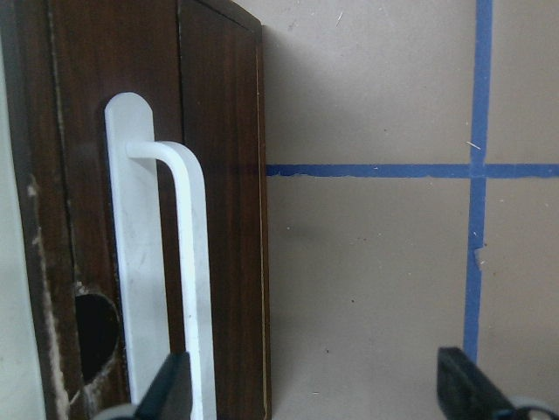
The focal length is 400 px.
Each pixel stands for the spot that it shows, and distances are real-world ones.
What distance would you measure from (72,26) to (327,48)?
0.629ft

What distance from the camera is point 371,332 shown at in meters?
0.321

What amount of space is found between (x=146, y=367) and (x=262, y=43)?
24.5 cm

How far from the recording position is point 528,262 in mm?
273

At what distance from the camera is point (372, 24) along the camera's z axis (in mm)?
287

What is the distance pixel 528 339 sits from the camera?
28.0 centimetres

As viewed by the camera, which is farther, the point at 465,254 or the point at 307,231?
the point at 307,231

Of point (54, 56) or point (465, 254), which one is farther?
point (465, 254)

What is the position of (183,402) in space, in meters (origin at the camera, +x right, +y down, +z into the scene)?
(-0.034, 0.065, 0.135)

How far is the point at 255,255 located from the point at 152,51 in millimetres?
173

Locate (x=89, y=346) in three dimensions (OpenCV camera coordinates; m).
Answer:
(-0.083, 0.059, 0.172)

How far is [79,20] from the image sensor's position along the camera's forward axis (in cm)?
15.7

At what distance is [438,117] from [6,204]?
0.255 metres

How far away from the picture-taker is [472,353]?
29.6 cm

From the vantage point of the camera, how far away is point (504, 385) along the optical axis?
0.291 metres

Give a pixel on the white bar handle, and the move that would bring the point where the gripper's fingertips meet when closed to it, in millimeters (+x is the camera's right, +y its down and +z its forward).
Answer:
[189,262], offset (-53, -36, 17)

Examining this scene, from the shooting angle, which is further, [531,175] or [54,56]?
[531,175]

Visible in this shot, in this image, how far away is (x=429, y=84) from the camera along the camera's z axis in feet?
0.917

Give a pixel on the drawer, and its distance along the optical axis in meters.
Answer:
(218, 175), 0.261 meters
